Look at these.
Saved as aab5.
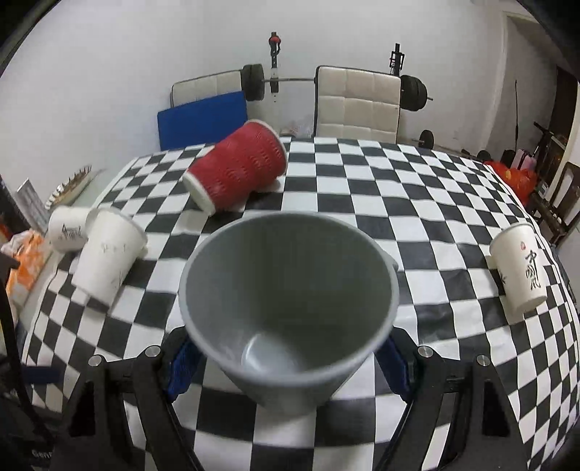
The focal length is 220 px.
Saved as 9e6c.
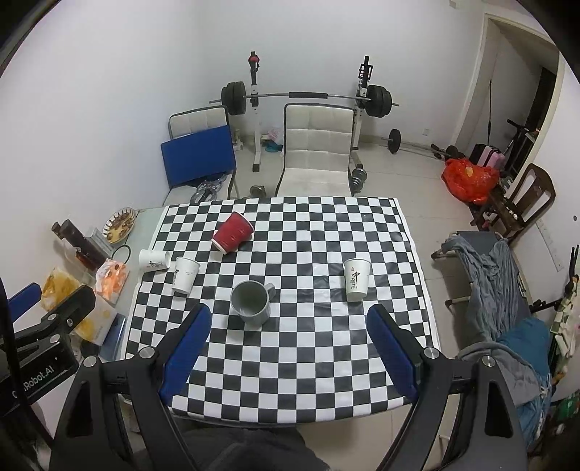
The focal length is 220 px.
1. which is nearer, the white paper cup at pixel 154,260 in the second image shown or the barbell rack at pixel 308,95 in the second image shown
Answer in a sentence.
Depth-wise, of the white paper cup at pixel 154,260 in the second image shown and the barbell rack at pixel 308,95 in the second image shown, the nearer is the white paper cup.
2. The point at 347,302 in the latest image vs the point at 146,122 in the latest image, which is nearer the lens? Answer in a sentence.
Checking the point at 347,302 in the latest image against the point at 146,122 in the latest image, the one with less depth is the point at 347,302 in the latest image.
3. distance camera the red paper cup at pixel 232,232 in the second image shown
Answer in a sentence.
The distance between the lens and the red paper cup at pixel 232,232 in the second image shown is 0.621 m.
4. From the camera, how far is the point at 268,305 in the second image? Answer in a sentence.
Measured from the camera, the point at 268,305 in the second image is 0.470 m away.
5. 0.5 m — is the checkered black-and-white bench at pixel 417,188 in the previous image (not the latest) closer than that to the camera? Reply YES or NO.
YES
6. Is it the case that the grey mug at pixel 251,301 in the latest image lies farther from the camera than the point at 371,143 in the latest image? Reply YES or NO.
NO
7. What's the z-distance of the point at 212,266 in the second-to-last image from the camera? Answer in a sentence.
The range from the camera to the point at 212,266 in the second-to-last image is 0.097 m.
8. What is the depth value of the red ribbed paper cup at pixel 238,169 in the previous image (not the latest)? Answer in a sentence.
In camera coordinates, the red ribbed paper cup at pixel 238,169 in the previous image (not the latest) has a depth of 0.236 m.
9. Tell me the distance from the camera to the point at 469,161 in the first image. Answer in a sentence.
The estimated depth of the point at 469,161 in the first image from the camera is 0.381 m.
